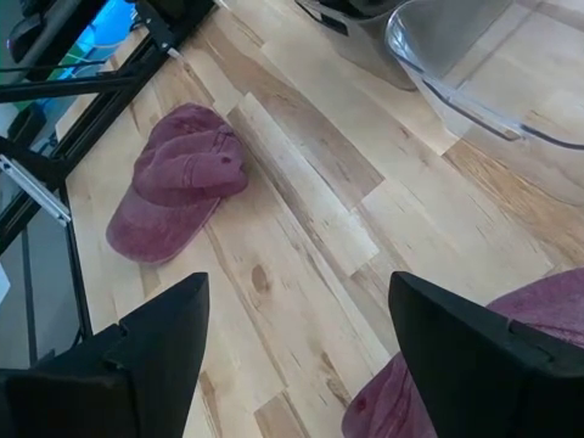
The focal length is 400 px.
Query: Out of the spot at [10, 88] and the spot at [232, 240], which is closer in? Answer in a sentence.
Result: Comparing the spot at [10, 88] and the spot at [232, 240], the smaller distance from the camera belongs to the spot at [232, 240].
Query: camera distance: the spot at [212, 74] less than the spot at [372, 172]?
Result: Nope
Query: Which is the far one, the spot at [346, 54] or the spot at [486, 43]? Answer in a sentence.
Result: Out of the spot at [346, 54] and the spot at [486, 43], the one further from the camera is the spot at [346, 54].
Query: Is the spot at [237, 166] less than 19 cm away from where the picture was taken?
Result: Nope
